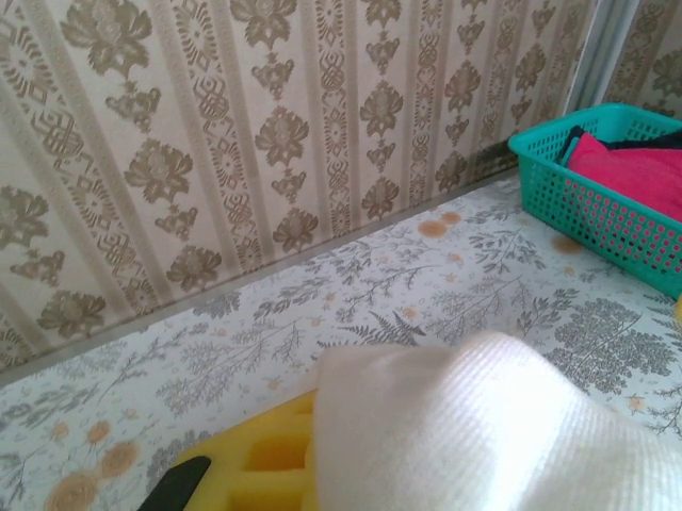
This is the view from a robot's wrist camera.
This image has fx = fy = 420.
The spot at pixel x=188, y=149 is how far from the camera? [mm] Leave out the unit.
436

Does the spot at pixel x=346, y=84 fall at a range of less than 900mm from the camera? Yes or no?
yes

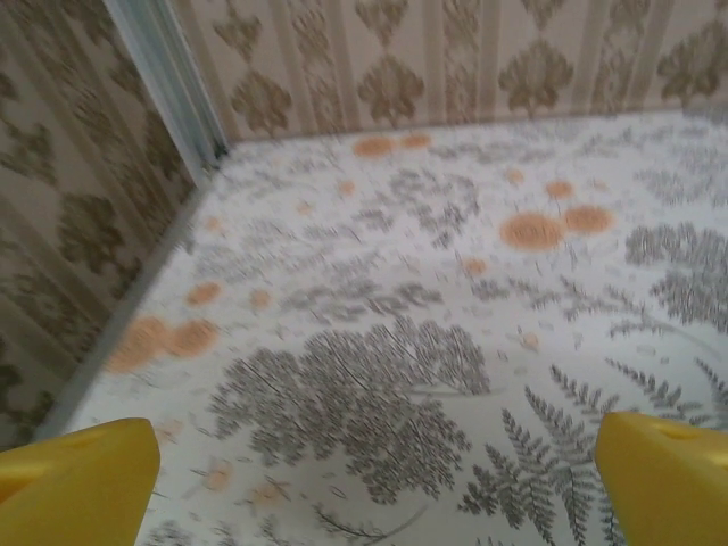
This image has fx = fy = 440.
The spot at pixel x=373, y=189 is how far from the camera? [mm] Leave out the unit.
375

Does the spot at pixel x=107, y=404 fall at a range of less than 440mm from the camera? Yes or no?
yes

